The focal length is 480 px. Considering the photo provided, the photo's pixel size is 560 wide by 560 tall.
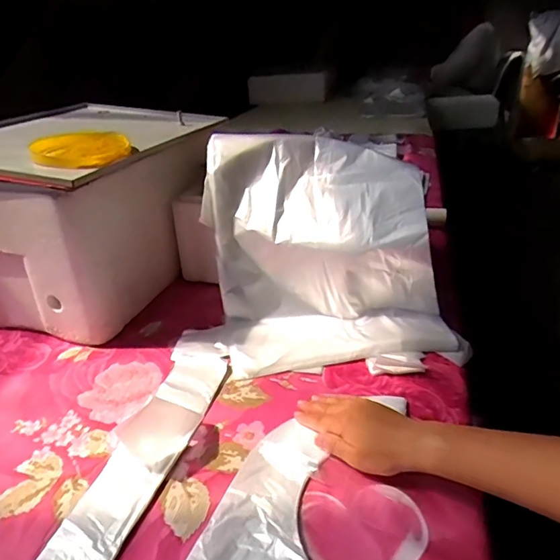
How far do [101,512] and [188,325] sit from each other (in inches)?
11.88

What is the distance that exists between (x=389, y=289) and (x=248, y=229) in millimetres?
220

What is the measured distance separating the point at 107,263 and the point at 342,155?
362 millimetres

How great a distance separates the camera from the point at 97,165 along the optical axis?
2.022 feet

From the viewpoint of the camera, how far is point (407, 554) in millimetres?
405

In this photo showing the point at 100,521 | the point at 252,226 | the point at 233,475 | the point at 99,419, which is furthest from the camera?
the point at 252,226

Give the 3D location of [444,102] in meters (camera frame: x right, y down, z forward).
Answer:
(0.913, -0.984, 2.653)

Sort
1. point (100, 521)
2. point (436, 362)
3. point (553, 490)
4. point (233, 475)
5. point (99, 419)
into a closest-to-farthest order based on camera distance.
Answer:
1. point (553, 490)
2. point (100, 521)
3. point (233, 475)
4. point (99, 419)
5. point (436, 362)

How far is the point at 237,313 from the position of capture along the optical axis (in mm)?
701

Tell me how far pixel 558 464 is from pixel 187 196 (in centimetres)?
59.7

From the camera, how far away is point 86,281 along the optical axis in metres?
0.63

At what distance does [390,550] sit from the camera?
1.349 feet

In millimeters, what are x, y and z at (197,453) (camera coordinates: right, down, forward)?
(-87, 184, 508)

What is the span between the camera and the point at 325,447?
1.634ft

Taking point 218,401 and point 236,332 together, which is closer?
point 218,401

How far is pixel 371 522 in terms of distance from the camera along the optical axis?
432 millimetres

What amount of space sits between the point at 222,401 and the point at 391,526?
0.780 feet

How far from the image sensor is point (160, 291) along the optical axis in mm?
771

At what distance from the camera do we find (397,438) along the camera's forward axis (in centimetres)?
44.4

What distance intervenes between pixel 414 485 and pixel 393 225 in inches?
12.79

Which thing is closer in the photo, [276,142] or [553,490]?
[553,490]

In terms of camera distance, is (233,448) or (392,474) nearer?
(392,474)

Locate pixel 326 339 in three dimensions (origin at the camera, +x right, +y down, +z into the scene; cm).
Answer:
(6.4, 8.1, 65.6)
